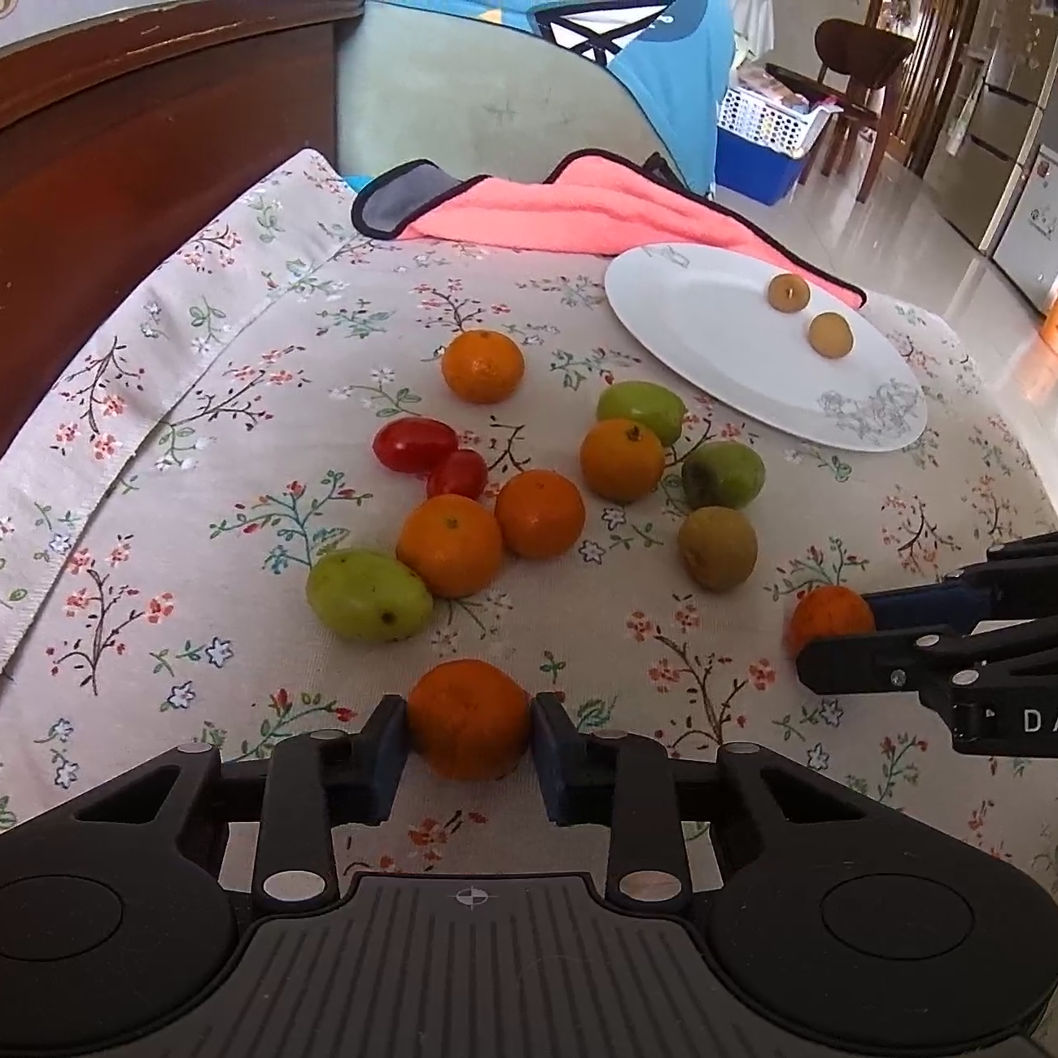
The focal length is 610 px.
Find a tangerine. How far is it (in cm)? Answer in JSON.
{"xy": [483, 365], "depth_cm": 23.6}
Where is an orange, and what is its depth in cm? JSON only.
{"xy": [470, 721], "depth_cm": 13.7}
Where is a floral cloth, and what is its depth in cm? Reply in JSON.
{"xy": [113, 608], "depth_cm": 18.4}
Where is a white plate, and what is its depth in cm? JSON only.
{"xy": [692, 303], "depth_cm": 32.0}
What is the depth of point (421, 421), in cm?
21.8
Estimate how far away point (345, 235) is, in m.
0.358
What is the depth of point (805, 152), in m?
1.282
